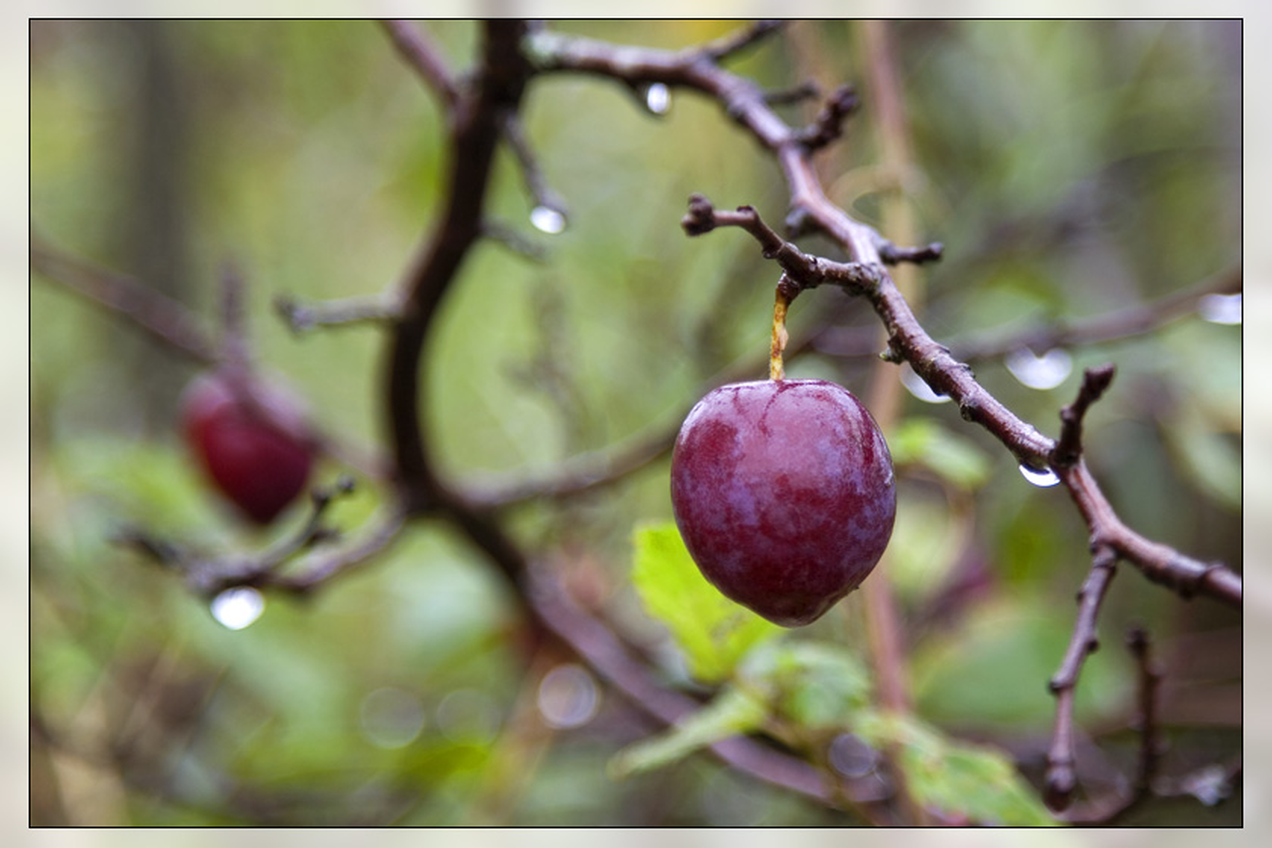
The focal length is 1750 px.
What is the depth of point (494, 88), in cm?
23.7
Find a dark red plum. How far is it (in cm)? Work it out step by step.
Location: (783, 495)
Edge pixels: (756, 383), (813, 620)
Size in the image = √((813 - 756)² + (620 - 383)²) = 244 px
Real size ≈ 2.6 cm
Distance from the camera = focal length × real size / size in the image = 1750 × 2.6 / 244 = 18.6 cm
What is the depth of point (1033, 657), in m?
0.316
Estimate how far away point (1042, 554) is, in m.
0.360
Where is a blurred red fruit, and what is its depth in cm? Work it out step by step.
Location: (249, 442)
Edge pixels: (202, 376), (291, 501)
Size in the image = √((291 - 202)² + (501 - 376)²) = 153 px
Real size ≈ 3.1 cm
Distance from the camera = focal length × real size / size in the image = 1750 × 3.1 / 153 = 35.5 cm
